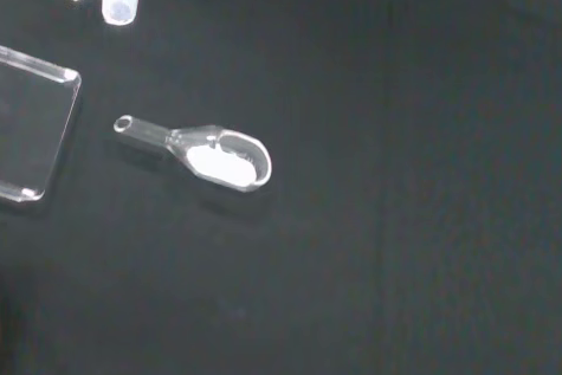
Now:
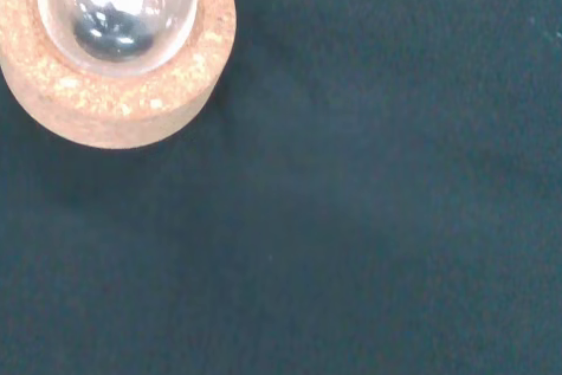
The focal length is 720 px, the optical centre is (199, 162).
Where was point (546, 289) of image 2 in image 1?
out of view
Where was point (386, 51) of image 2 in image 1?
[114, 336]
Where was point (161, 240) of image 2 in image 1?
out of view
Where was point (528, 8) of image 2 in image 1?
[218, 296]
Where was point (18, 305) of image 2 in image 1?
out of view
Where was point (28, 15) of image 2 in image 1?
out of view
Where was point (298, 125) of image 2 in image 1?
out of view
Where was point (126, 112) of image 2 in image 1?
out of view
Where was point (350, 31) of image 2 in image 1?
[90, 322]
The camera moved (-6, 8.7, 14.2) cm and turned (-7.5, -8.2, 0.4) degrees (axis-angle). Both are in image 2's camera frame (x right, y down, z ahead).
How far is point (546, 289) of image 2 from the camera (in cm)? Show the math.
In image 1: out of view, so can't triangulate
Depth by eye ≈ 26.2 cm
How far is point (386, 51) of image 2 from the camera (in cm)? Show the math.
In image 1: (114, 336)
Lens distortion: small
Without the rotation = (114, 336) rotated by (7.5, 8.2, -0.4) degrees = (219, 238)
Disparity in y = 238 - 51 = 187 px
Pixels from centre = 238 - 162 = 76 px
Depth = (focal length · move down - pixels from centre · move ahead) / disparity = (720 · 8.7 - 76 · 14.2) / 187 = (6264 - 1079.2) / 187 = 5184.8 / 187 = 27.7 cm
